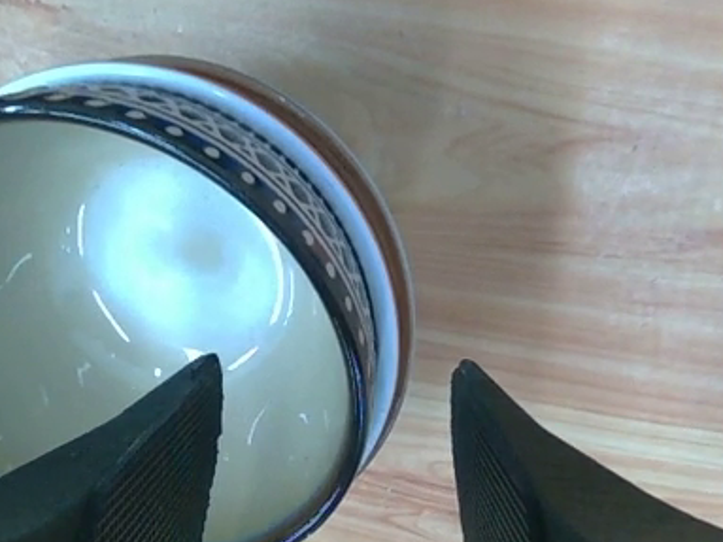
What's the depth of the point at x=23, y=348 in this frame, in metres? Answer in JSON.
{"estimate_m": 0.193}
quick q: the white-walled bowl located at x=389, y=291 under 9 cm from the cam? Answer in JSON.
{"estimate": false}
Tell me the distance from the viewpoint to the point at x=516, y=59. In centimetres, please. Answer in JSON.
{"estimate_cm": 22.5}
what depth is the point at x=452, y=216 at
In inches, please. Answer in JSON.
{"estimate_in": 9.4}
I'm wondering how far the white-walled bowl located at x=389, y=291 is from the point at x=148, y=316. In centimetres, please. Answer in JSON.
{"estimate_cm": 6.4}
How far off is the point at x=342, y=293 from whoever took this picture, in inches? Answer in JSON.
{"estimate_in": 5.9}
